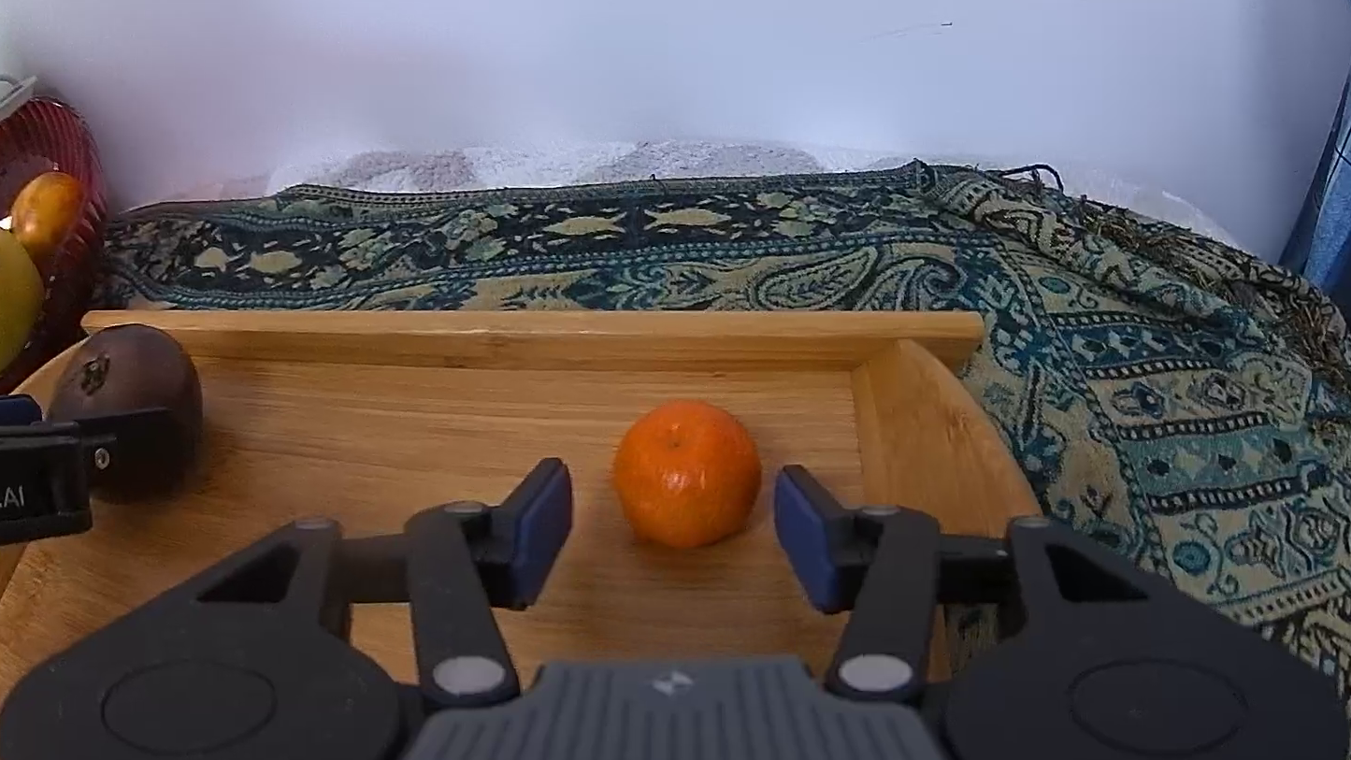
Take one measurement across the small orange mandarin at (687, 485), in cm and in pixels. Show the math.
Actual size ≈ 3.8 cm
Edge pixels: (687, 400), (687, 550)
Size in the image = 550 − 400 = 150 px
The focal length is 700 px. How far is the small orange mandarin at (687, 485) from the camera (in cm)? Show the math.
Depth = focal length × actual size ÷ size in the image = 700 × 3.8 ÷ 150 = 17.7 cm
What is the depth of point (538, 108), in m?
0.402
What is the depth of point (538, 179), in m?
0.394
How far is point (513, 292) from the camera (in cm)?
28.1
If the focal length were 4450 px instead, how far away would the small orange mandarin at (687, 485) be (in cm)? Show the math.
Depth = focal length × actual size ÷ size in the image = 4450 × 3.8 ÷ 150 = 112.7 cm
